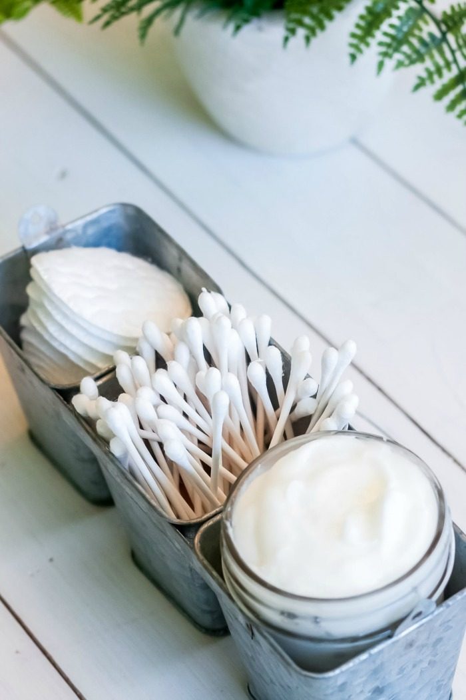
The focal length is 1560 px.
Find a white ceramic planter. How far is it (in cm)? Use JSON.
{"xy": [279, 82], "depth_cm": 69.3}
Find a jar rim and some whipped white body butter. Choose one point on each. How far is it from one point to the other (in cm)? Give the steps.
Jar rim: pixel (297, 445), depth ≈ 50.3 cm
Whipped white body butter: pixel (335, 543), depth ≈ 47.1 cm
Gap in the image plane ≈ 2.9 cm
Depth gap = 50.3 − 47.1 = 3.2 cm
Total distance = √(gap in the image plane² + depth gap²) = √(2.9² + 3.2²) = 4.3 cm
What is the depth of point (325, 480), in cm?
48.5
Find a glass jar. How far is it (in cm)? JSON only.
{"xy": [334, 616], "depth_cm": 46.5}
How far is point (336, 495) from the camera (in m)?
0.482
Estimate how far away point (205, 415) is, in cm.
53.9
